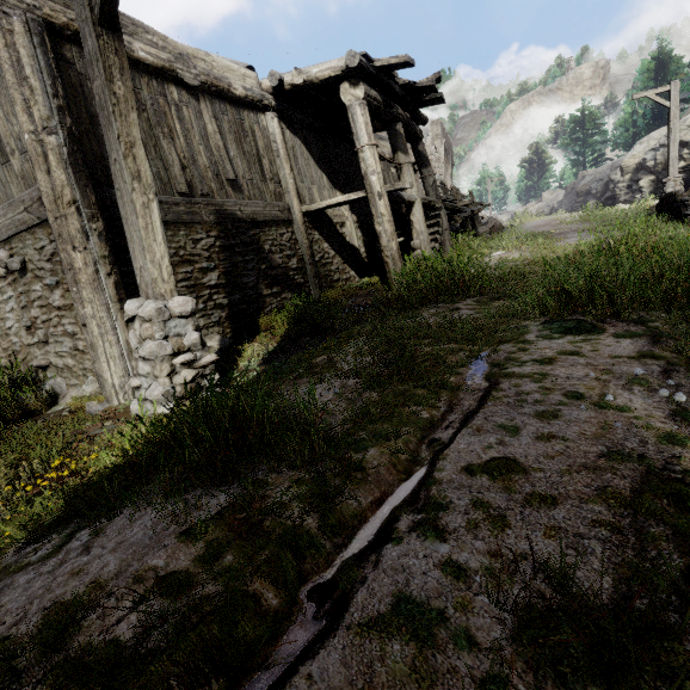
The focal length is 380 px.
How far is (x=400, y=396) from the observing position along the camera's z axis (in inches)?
128

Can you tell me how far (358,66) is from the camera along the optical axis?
300 inches

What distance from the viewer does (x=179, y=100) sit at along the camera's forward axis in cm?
670

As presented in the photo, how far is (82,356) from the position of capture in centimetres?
522

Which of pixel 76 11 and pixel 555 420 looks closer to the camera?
pixel 555 420

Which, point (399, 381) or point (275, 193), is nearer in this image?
point (399, 381)

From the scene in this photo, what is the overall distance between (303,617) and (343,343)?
3658 mm

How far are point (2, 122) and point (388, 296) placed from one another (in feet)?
19.3

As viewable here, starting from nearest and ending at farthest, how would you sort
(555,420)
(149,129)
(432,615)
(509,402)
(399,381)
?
(432,615), (555,420), (509,402), (399,381), (149,129)

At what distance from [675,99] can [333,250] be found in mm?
15692

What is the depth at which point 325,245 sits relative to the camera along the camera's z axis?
1007 cm

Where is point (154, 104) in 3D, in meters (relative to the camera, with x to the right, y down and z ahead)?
(-3.05, -3.88, 6.19)

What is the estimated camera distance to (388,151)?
15.3 meters

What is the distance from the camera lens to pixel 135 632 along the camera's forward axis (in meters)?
1.56

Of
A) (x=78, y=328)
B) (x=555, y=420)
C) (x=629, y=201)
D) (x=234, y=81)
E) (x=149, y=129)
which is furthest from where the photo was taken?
(x=629, y=201)

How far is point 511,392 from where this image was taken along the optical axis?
290cm

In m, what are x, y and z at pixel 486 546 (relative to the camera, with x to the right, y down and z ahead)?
(0.62, 0.87, 1.65)

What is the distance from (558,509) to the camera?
5.72 ft

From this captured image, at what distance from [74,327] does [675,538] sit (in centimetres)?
620

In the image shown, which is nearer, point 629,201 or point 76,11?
point 76,11

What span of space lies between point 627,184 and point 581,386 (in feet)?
92.9

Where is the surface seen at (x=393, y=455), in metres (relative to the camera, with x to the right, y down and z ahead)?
(0.32, 0.71, 2.48)

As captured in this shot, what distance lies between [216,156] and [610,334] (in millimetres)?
7025
